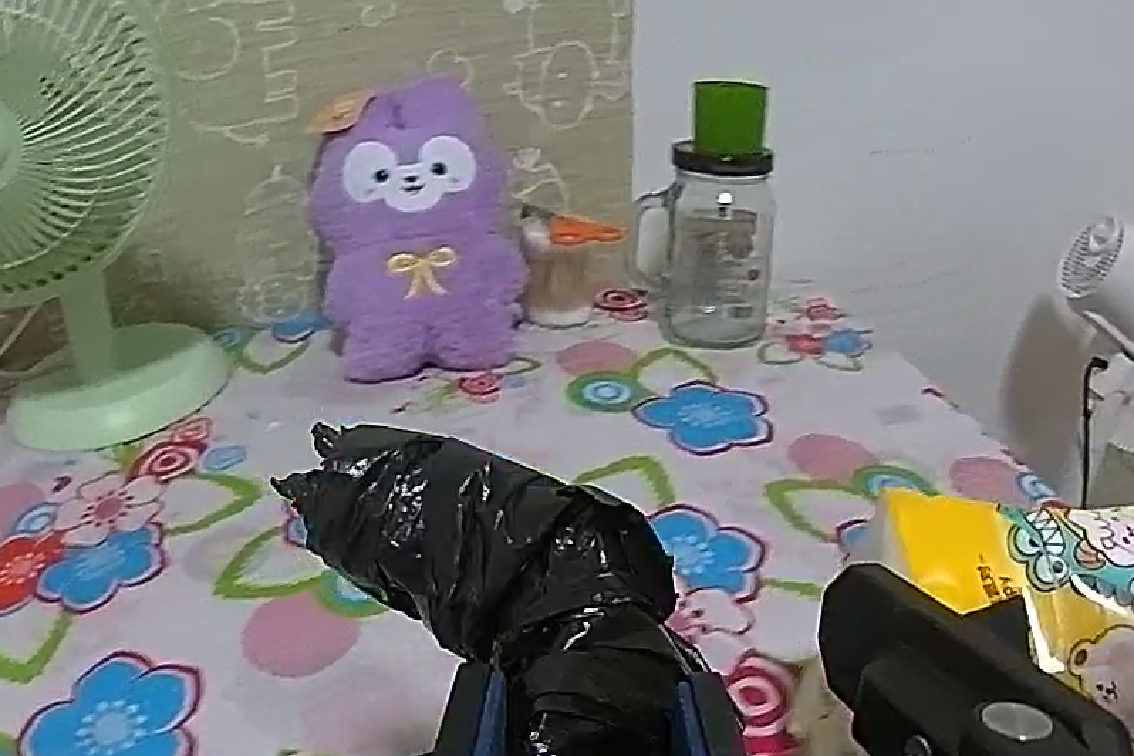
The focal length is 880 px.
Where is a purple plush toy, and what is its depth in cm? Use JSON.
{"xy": [417, 242], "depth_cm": 56.1}
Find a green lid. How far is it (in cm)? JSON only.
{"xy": [731, 118], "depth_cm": 55.3}
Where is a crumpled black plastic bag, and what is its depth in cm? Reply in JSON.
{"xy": [530, 597], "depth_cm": 12.5}
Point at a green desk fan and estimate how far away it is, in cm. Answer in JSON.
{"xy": [19, 185], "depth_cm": 38.3}
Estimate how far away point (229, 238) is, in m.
0.65
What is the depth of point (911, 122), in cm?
72.1
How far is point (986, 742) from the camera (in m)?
0.07
